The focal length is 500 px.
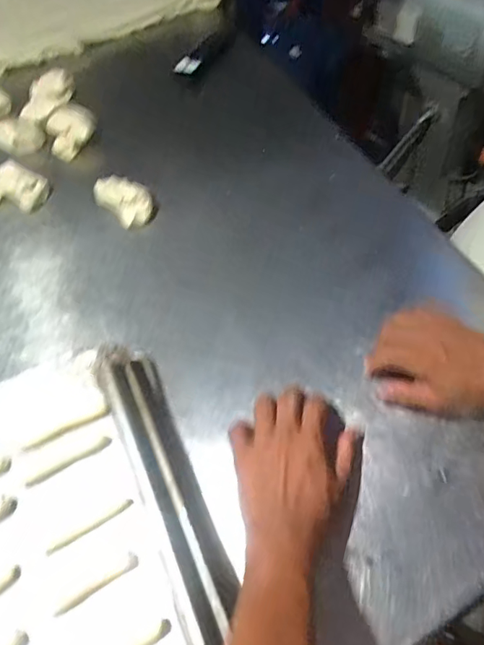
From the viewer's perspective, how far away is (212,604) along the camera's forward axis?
38.6cm

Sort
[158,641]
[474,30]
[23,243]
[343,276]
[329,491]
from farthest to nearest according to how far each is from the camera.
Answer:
[474,30] → [23,243] → [343,276] → [329,491] → [158,641]

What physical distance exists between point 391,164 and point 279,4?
1.865ft

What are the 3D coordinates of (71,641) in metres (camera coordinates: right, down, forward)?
(-0.116, 0.219, 0.377)

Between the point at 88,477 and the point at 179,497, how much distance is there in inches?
2.99

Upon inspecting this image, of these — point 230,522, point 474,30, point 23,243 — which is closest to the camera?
point 230,522

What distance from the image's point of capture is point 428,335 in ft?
1.56

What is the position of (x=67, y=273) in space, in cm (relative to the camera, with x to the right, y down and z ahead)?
(-21.5, -6.3, 65.0)

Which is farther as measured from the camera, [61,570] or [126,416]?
[126,416]

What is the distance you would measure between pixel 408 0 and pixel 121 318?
0.96 metres

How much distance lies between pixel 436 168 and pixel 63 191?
3.571 feet

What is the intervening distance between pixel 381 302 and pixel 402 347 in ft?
0.38

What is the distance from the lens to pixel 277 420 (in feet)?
1.51

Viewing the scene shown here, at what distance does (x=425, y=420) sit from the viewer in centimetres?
49.2

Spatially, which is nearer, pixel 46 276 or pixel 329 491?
pixel 329 491

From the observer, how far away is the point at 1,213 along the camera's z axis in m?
0.70

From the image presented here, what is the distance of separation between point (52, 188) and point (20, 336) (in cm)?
22.7

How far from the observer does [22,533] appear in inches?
16.65

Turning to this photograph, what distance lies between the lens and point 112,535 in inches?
16.19

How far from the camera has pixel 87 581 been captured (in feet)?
1.30

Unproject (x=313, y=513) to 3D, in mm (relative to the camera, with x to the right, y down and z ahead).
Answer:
(59, 152, 411)

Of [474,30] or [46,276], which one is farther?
[474,30]

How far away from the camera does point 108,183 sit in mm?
676
